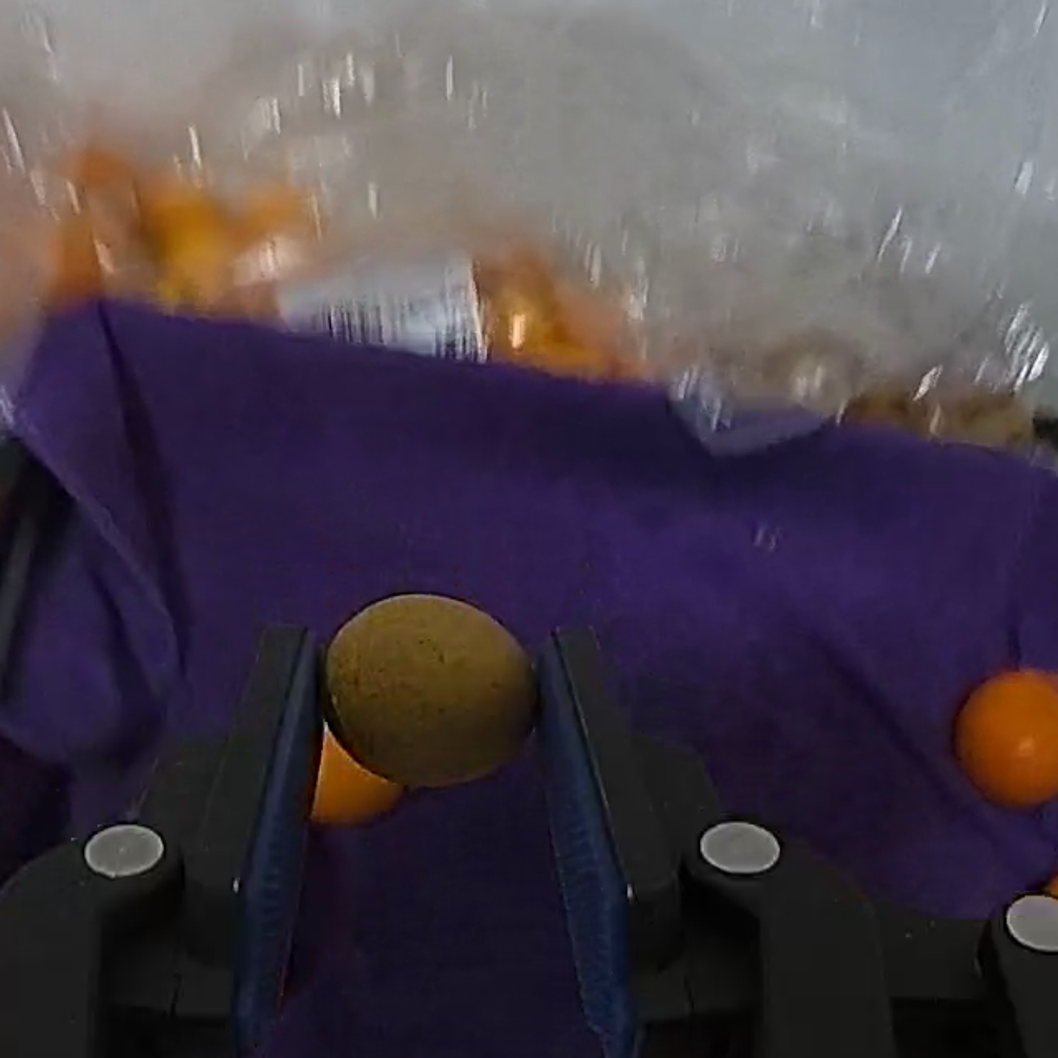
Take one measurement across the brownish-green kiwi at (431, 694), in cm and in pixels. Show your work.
Real size: about 2.4 cm
Endpoints: (426, 595), (436, 788)
Apparent size = sqrt((436 - 426)^2 + (788 - 595)^2) = 193 px
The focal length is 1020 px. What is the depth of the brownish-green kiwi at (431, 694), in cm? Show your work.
Depth = focal length * real size / apparent size = 1020 * 2.4 / 193 = 12.7 cm
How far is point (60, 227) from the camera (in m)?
0.249
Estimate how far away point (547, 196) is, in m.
0.304
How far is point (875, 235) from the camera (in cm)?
31.5
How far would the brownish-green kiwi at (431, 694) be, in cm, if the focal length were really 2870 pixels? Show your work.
Depth = focal length * real size / apparent size = 2870 * 2.4 / 193 = 35.7 cm
